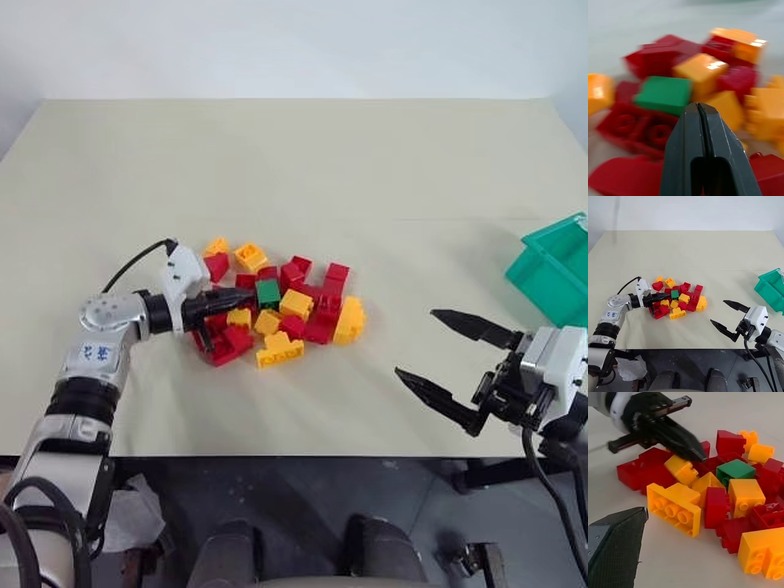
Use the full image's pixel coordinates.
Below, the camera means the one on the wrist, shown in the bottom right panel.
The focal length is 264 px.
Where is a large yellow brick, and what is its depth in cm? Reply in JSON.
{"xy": [776, 550], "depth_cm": 20.6}
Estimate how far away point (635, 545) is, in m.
0.089
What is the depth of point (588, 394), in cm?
30.1
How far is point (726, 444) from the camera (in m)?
0.371
